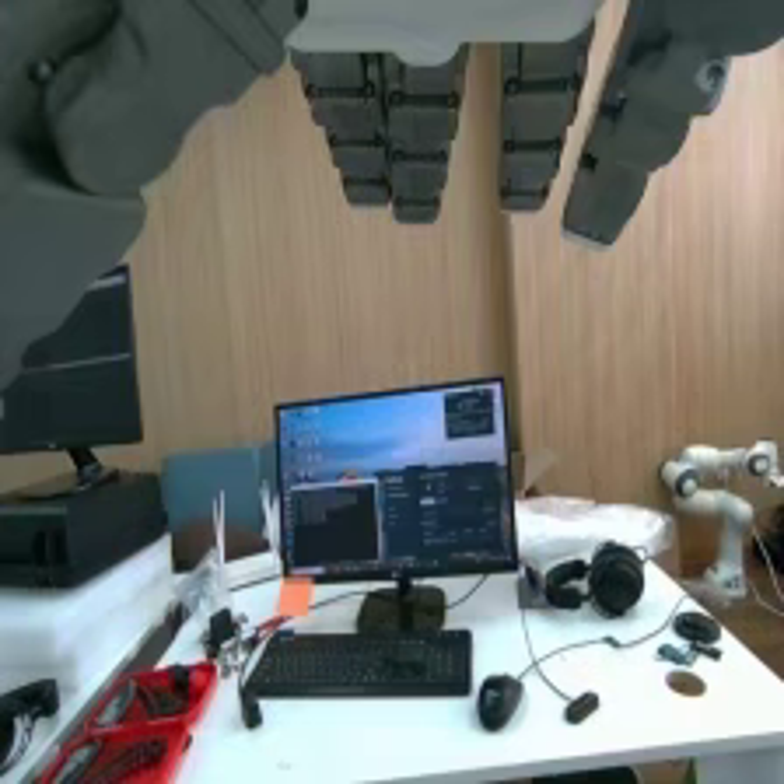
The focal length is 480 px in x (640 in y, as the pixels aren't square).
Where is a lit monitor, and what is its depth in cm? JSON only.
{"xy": [393, 481], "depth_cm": 107.8}
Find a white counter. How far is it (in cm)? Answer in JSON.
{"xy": [404, 743], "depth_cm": 76.3}
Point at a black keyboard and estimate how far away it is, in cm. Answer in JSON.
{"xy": [358, 663], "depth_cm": 93.9}
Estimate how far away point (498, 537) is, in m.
1.033
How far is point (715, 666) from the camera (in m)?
0.829
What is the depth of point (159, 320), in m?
2.685
